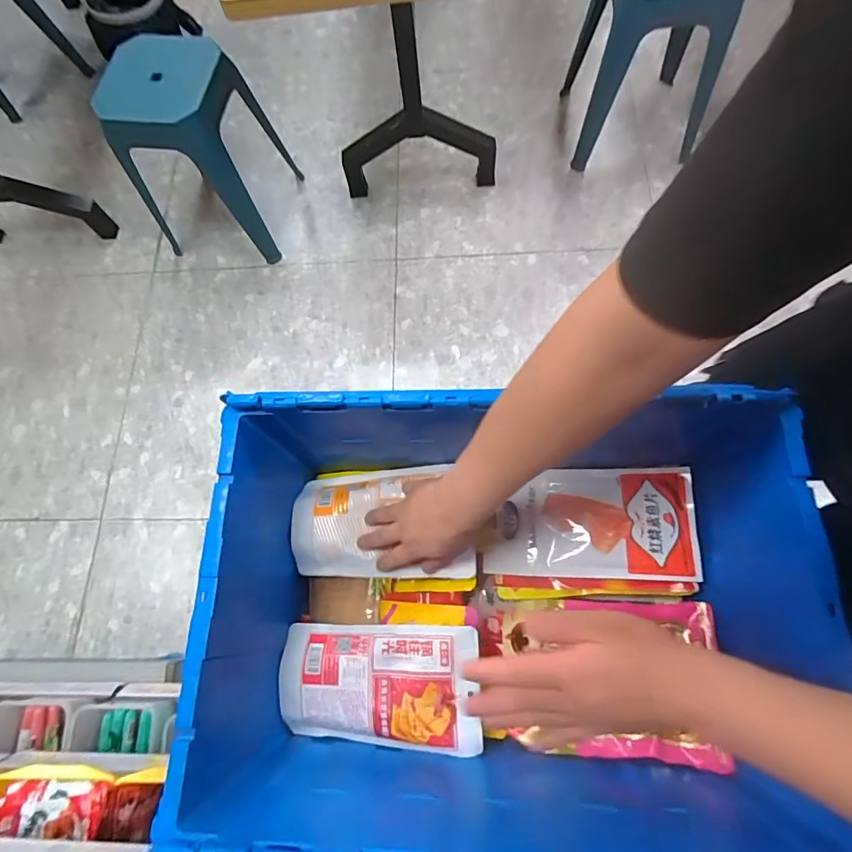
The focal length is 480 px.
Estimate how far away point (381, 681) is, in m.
0.57
